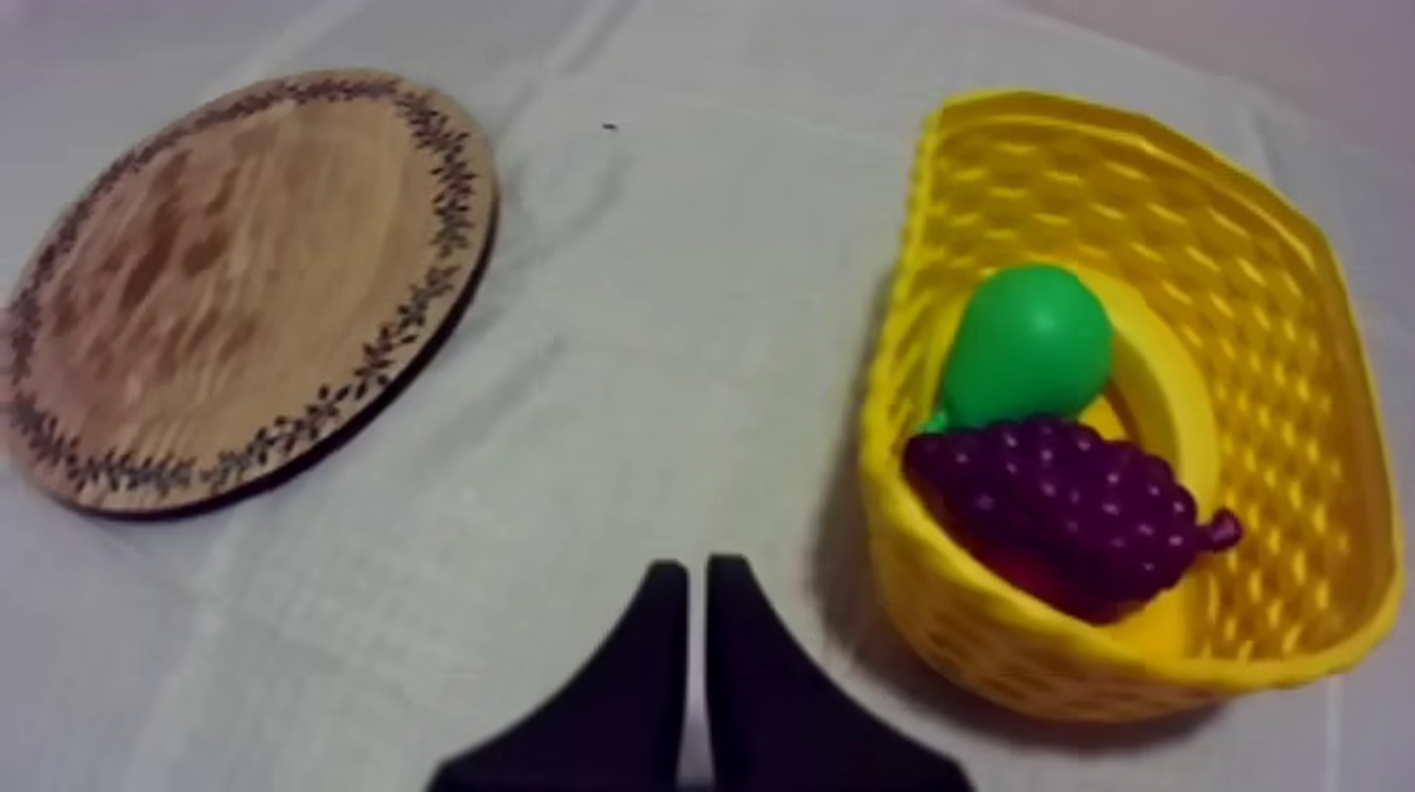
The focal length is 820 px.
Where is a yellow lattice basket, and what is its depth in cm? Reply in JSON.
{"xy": [1285, 295], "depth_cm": 28.1}
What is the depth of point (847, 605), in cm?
28.2
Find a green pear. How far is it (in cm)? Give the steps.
Position in the image: (1028, 348)
Opposite edges: (1021, 266), (1021, 418)
Apparent span = 418 - 266 = 152 px
Physical span ≈ 5.7 cm
Depth = focal length * physical span / apparent span = 820 * 5.7 / 152 = 30.8 cm
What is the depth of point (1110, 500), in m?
0.26
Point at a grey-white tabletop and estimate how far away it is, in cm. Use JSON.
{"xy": [674, 380], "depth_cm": 33.1}
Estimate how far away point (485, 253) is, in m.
0.36
